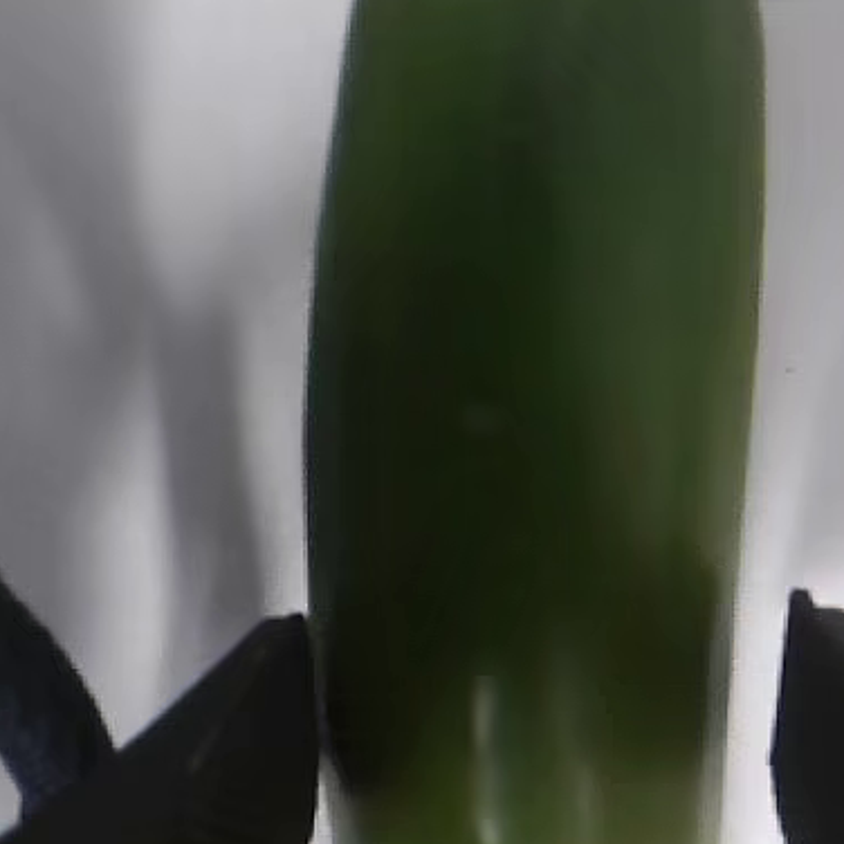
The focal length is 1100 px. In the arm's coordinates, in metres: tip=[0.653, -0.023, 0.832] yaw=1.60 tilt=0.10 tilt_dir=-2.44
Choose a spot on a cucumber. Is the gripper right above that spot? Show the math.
Cucumber: pixel (533, 407)
Spot straight below the gripper: (546, 686)
Error right in the picture ≈ -0.001 m
Error up in the picture ≈ 0.035 m
Picture right, in the arm's axes = (cos(yaw), sin(yaw)) = (cos(1.60), sin(1.60)) = (-0.029, 1.000)
Picture up, in the arm's axes = (-sin(yaw), cos(yaw)) = (-1.000, -0.029)
Move = error right * picture right + error up * picture up = -0.001 * (-0.029, 1.000) + 0.035 * (-1.000, -0.029) = (-0.035, -0.002) m
New position = tip + move = (0.653, -0.023) + (-0.035, -0.002) = (0.618, -0.025) m
Distance to move = sqrt((-0.035)^2 + (-0.002)^2) = 0.035 m
Lined up (within 0.02 m)? 0.035 >= 0.02, so no
